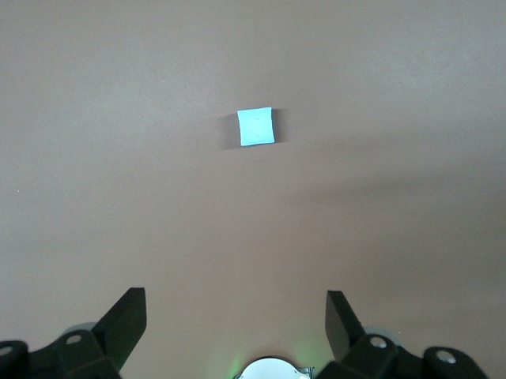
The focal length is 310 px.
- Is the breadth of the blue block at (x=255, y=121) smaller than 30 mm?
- no
